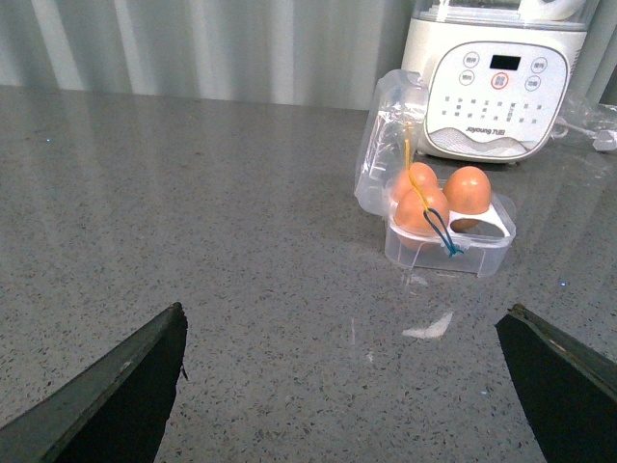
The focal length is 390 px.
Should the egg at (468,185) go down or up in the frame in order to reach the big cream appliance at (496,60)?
up
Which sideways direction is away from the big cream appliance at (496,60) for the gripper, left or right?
left
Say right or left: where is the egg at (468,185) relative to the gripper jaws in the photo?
right
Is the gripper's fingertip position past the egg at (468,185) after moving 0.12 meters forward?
No.
